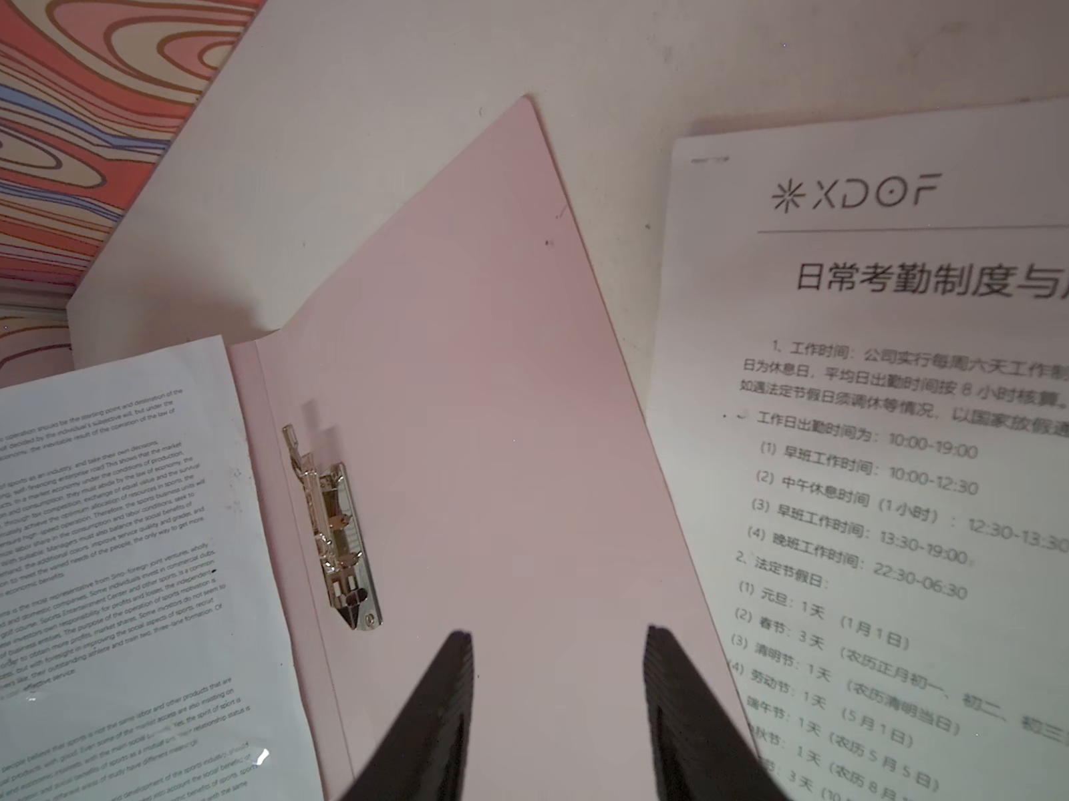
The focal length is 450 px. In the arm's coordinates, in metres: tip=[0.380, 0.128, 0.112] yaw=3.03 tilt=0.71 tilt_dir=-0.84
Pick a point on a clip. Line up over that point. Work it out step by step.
Clip: pixel (338, 538)
Where the gripper would land: (682, 532)
Gap right in the image ≈ -0.224 m
Gap up in the image ≈ -0.037 m
Image right, in the arm's axes = (cos(yaw), sin(yaw)) = (cos(3.03), sin(3.03)) = (-0.994, 0.111)
Image up, in the arm's axes = (-sin(yaw), cos(yaw)) = (-0.111, -0.994)
Move = gap right × image right + gap up × image up = -0.224 × (-0.994, 0.111) + (-0.037) × (-0.111, -0.994) = (0.227, 0.012) m
New position = tip + move = (0.380, 0.128) + (0.227, 0.012) = (0.607, 0.140) m
Distance to move = √(0.227² + 0.012²) = 0.227 m
Lined up already (within 0.02 m)? 0.227 ≥ 0.02, so no
